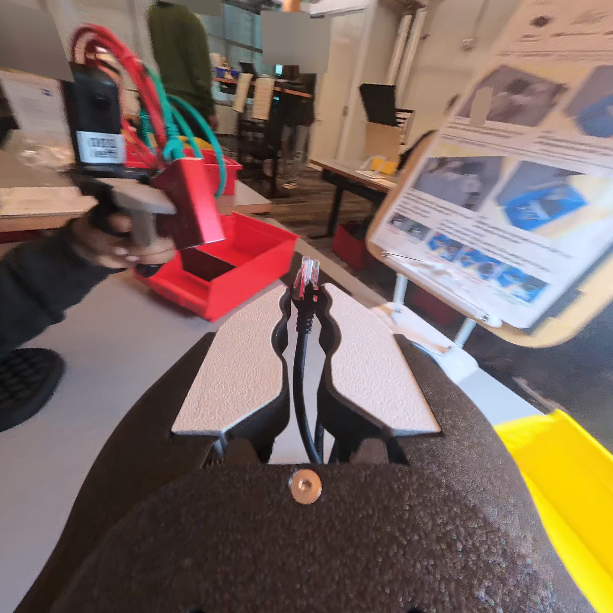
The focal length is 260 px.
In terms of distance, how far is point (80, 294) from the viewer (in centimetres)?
32.7

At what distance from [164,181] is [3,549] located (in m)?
0.357

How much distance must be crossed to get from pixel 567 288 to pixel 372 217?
2.150m

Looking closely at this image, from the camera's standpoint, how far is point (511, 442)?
0.325 m

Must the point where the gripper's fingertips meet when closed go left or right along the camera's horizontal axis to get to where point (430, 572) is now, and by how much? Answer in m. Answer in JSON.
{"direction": "right", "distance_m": 0.020}

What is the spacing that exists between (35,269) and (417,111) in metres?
5.478

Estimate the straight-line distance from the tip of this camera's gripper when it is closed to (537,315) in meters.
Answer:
0.350

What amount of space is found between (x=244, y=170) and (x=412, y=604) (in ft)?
14.316

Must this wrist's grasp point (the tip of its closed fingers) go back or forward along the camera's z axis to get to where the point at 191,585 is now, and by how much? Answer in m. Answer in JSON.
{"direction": "back", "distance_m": 0.106}

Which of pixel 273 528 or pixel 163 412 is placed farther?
pixel 163 412

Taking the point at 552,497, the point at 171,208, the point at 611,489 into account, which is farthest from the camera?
the point at 552,497

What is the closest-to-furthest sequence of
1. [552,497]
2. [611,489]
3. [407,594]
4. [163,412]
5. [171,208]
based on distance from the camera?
[407,594]
[163,412]
[171,208]
[611,489]
[552,497]

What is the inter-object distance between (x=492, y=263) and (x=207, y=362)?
0.418 metres

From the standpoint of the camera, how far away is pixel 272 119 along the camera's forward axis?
3.181 meters

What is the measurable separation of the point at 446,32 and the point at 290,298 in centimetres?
566.7

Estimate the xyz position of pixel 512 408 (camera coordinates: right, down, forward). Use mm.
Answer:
(353, 176, 442)

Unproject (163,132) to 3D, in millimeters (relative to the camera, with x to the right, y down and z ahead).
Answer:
(-116, -142, 209)

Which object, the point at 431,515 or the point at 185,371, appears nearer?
the point at 431,515

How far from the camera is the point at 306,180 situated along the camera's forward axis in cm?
483.5

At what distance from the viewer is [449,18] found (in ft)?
11.874

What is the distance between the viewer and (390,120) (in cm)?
177.0

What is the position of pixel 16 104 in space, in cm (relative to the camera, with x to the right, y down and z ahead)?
(-111.7, -77.6, 99.0)

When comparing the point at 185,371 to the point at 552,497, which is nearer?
the point at 185,371

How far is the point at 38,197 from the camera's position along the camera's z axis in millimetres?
688

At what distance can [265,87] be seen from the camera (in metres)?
2.385

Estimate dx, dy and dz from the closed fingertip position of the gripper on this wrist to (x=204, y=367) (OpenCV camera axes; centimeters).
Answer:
(-3.1, 2.8, -6.3)

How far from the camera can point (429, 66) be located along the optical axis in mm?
3946
